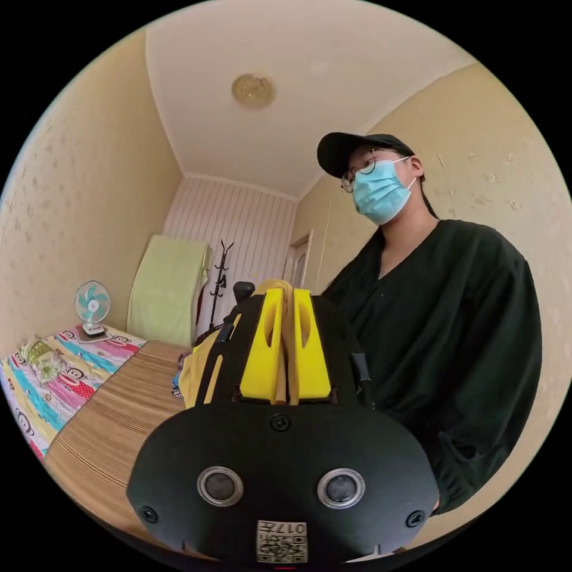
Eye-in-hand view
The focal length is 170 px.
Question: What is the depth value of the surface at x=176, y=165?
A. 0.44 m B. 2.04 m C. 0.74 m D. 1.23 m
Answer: B

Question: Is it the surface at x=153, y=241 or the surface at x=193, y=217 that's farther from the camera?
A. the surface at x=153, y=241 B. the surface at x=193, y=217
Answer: B

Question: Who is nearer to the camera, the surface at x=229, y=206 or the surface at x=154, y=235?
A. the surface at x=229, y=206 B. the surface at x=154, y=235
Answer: B

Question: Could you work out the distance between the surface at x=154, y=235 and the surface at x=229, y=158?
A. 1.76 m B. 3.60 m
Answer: A

